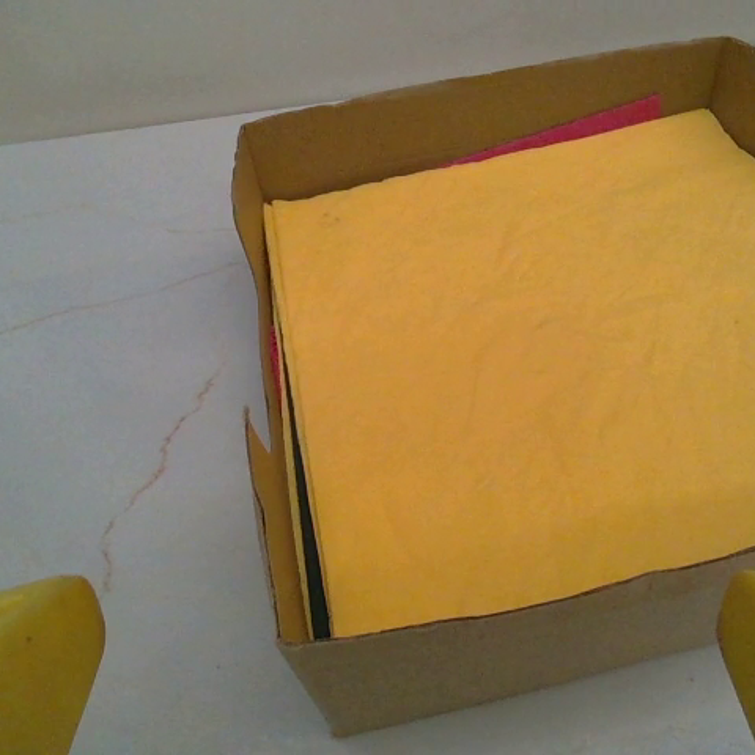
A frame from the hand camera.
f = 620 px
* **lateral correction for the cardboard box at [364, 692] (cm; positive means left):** +0.8
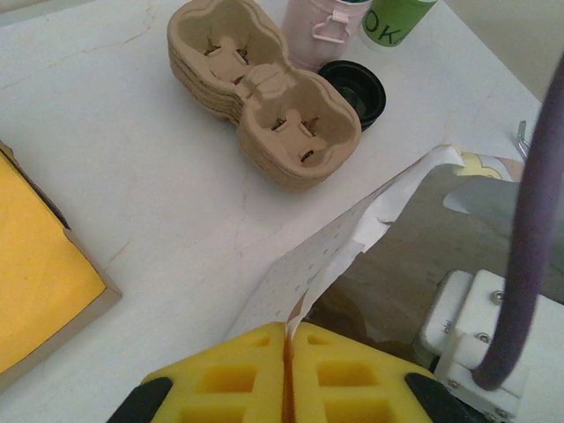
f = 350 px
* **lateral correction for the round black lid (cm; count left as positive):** -9.0
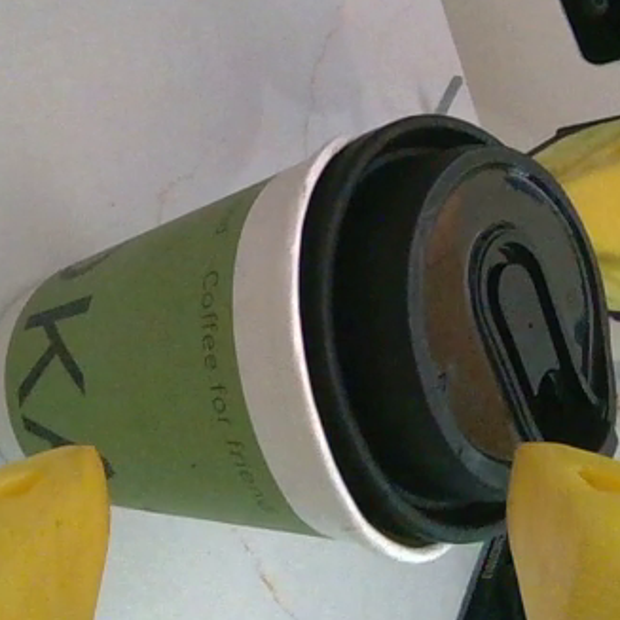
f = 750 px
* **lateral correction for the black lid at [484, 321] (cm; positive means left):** -3.2
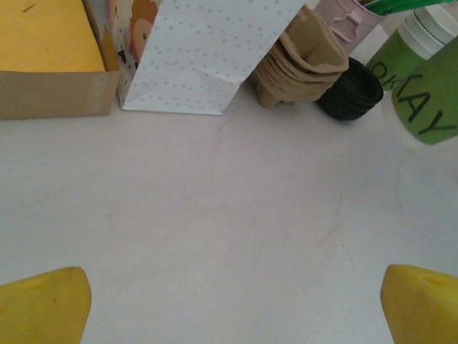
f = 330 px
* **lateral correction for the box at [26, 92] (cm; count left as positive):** +15.6
